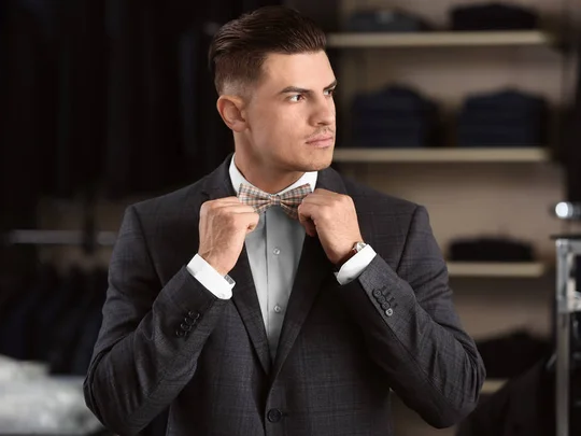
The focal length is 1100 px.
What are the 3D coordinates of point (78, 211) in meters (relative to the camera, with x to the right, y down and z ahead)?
(-0.88, -0.03, 4.59)

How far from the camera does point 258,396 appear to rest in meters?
1.62

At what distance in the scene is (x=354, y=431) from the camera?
162cm

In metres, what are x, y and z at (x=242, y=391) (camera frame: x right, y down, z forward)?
(-0.07, 0.25, 1.60)

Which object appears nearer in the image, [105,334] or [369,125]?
[105,334]

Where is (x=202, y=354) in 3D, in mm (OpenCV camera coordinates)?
(-129, 201, 1619)

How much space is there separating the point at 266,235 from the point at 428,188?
269cm

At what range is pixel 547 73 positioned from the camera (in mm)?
4159

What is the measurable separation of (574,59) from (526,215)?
0.61 metres

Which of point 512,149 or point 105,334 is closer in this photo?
point 105,334

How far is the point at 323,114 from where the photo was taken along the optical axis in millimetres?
1570

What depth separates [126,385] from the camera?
1568 mm

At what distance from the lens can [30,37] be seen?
4131 mm

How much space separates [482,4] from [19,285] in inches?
79.4

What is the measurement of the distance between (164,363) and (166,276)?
0.57 ft

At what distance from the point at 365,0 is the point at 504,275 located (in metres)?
1.25

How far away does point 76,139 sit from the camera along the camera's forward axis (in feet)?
13.3

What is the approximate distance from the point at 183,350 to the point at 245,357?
0.11 metres

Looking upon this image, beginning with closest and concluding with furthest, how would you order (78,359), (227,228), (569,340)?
(227,228) → (569,340) → (78,359)

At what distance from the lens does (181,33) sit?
13.3 feet

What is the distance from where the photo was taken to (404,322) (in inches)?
60.6

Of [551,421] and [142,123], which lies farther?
[142,123]

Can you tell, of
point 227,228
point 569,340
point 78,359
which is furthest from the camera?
point 78,359
